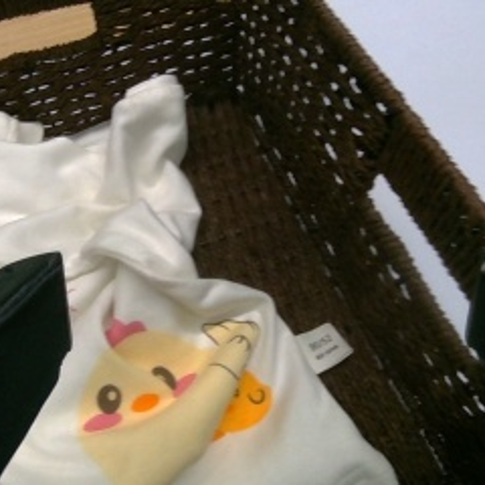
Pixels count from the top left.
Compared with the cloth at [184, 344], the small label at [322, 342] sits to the right in the photo.
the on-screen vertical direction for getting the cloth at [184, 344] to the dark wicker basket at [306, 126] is up
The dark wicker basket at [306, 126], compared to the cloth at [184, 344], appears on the right side in the image.
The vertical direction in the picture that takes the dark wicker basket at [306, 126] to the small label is down.
